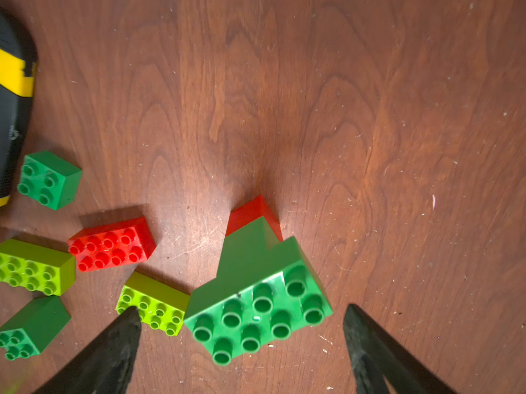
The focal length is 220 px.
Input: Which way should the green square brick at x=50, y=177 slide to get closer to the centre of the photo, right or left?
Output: right
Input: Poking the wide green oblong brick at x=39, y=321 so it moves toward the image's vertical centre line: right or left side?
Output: left
